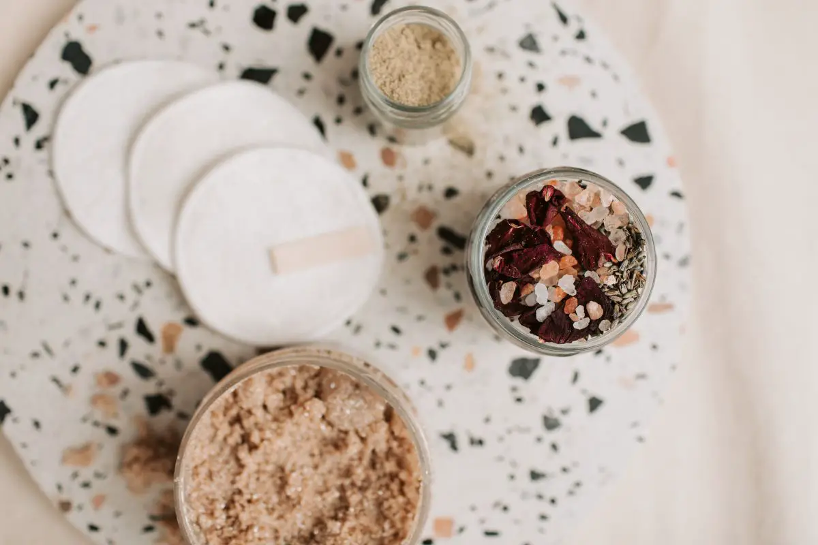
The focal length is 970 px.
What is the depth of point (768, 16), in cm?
39.7
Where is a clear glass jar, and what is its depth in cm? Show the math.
Pixel: (479, 265)
Endpoints: (481, 211), (633, 322)
Span in the image = sqrt((633 - 481)^2 + (322 - 211)^2) = 188 px
Real span: about 6.4 cm
Depth = focal length * real span / span in the image = 970 * 6.4 / 188 = 33.0 cm
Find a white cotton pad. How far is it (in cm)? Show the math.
Pixel: (267, 225)
Endpoints: (176, 264), (379, 229)
Span in the image = sqrt((379 - 176)^2 + (264 - 229)^2) = 206 px
Real span: about 7.7 cm
Depth = focal length * real span / span in the image = 970 * 7.7 / 206 = 36.3 cm
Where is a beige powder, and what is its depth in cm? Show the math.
Pixel: (414, 65)
Endpoints: (371, 49), (458, 80)
Span in the image = sqrt((458 - 371)^2 + (80 - 49)^2) = 92 px
Real span: about 3.3 cm
Depth = focal length * real span / span in the image = 970 * 3.3 / 92 = 34.8 cm
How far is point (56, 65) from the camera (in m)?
0.368
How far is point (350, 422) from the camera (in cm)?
33.7
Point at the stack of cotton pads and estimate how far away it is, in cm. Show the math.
Pixel: (218, 197)
Endpoints: (71, 95), (365, 298)
Span in the image = sqrt((365 - 71)^2 + (298 - 95)^2) = 357 px
Real span: about 13.5 cm
Depth = focal length * real span / span in the image = 970 * 13.5 / 357 = 36.7 cm
